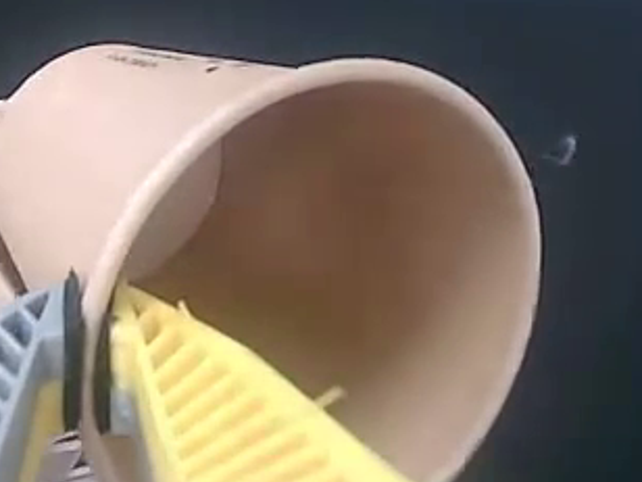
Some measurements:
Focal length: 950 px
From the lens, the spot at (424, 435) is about 18 centimeters away.
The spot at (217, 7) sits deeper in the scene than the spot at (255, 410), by 44 centimeters.
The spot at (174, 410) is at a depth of 10 centimeters.
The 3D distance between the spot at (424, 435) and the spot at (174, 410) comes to 9 centimeters.
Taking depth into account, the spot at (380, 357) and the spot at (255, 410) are 9 centimeters apart.
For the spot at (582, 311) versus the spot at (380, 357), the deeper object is the spot at (582, 311).
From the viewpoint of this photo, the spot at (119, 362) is 12 centimeters away.
